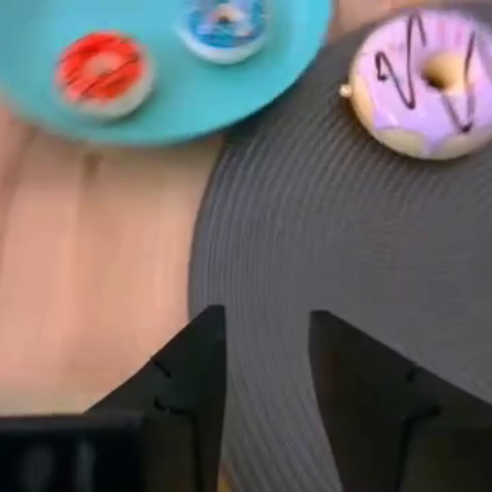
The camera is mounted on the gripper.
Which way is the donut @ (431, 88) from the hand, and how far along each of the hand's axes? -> right: 90 millimetres, up: 57 millimetres and forward: 143 millimetres
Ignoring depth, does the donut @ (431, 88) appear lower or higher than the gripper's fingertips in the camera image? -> higher
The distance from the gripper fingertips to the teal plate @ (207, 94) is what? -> 176 millimetres
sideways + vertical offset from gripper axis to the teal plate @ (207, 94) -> left: 26 millimetres and up: 53 millimetres
